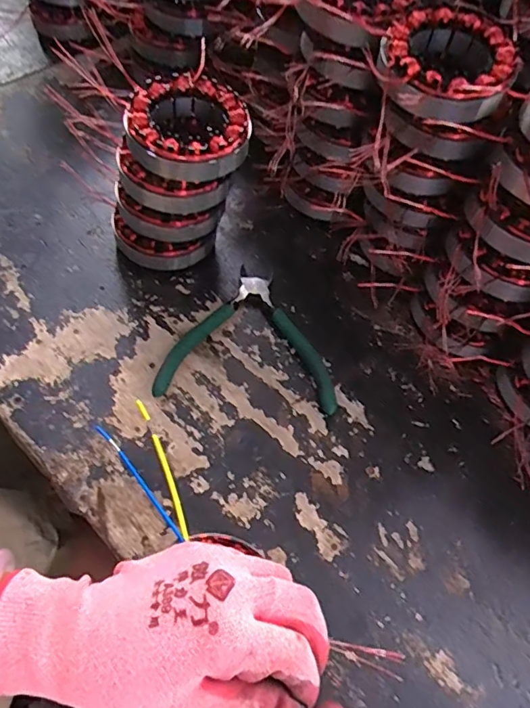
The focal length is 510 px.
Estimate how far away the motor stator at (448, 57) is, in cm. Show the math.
Edge pixels: (376, 66), (519, 66)
True size ≈ 9.5 cm
Size in the image = 519 - 376 = 143 px
Depth = focal length × true size / size in the image = 510 × 9.5 / 143 = 33.9 cm
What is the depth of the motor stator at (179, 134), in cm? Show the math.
Edge pixels: (123, 127), (252, 127)
True size ≈ 9.4 cm
Size in the image = 252 - 123 = 129 px
Depth = focal length × true size / size in the image = 510 × 9.4 / 129 = 37.2 cm
